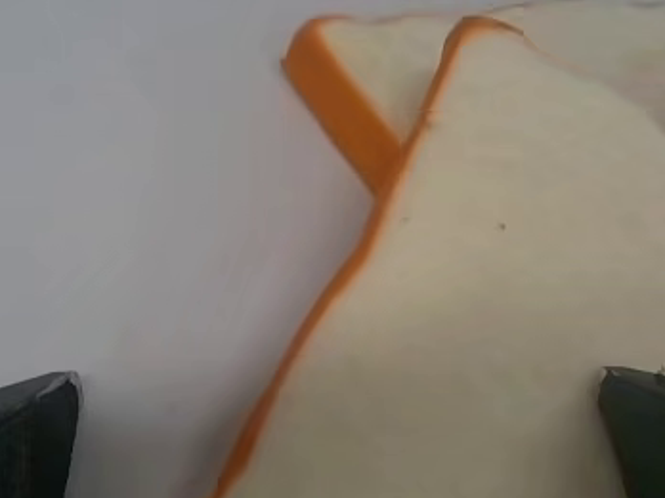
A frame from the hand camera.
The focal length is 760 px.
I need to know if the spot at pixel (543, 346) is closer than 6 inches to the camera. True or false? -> true
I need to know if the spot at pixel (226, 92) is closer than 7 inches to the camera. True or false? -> true
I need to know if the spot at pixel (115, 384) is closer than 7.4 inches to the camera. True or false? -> true
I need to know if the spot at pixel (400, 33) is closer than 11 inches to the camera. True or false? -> true
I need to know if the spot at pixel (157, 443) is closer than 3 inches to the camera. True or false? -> false
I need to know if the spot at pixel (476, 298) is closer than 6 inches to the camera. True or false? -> true
